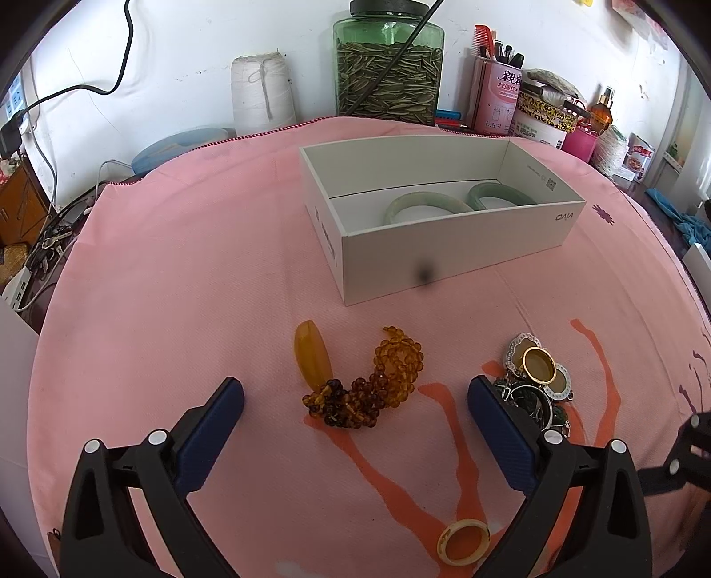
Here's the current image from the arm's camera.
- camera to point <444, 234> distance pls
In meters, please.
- Maybe 0.117 m.
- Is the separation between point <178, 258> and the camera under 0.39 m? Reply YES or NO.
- YES
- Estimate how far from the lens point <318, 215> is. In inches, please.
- Approximately 5.6 in.
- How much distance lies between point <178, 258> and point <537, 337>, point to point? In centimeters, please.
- My estimate is 23.1 cm.
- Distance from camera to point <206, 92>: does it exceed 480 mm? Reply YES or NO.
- NO
